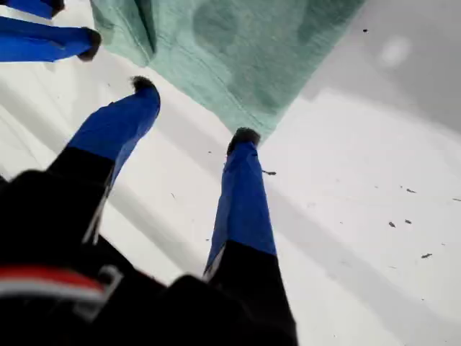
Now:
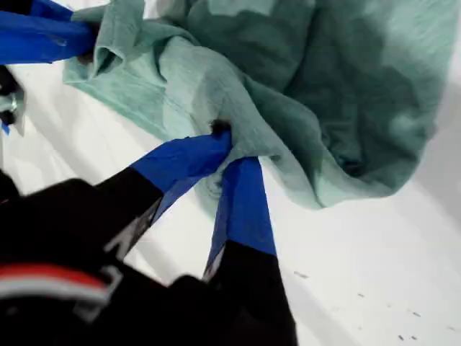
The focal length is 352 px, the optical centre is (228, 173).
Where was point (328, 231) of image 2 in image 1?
[292, 104]
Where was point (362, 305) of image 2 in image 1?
[342, 193]
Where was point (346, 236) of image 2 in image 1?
[313, 105]
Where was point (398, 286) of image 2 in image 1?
[384, 158]
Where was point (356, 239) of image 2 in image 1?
[326, 107]
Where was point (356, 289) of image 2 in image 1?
[334, 174]
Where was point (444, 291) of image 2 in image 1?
[443, 151]
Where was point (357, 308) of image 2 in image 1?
[337, 198]
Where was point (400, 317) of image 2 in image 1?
[388, 199]
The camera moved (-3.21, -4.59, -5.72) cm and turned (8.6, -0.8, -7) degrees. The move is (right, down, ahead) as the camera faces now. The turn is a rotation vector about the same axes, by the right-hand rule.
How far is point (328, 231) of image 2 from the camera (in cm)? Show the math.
Match in image 1: (292, 104)
Lens distortion: small
Without the rotation = (292, 104) rotated by (-8.6, 0.8, 7) degrees = (301, 166)
Parallax in y = 166 - 231 = -65 px
Pixels from centre = 166 - 173 = -7 px
Depth = (focal length · move down - pixels from centre · move ahead) / parallax = (352 · (-4.59) - (-7) · (-5.72)) / (-65) = (-1615.68 - 40.04) / (-65) = -1655.72 / (-65) = 25.5 cm
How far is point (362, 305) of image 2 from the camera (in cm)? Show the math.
Match in image 1: (342, 193)
Lens distortion: small
Without the rotation = (342, 193) rotated by (-8.6, 0.8, 7) degrees = (344, 262)
Parallax in y = 262 - 305 = -43 px
Pixels from centre = 262 - 173 = 89 px
Depth = (focal length · move down - pixels from centre · move ahead) / parallax = (352 · (-4.59) - 89 · (-5.72)) / (-43) = (-1615.68 - (-509.08)) / (-43) = -1106.6 / (-43) = 25.7 cm
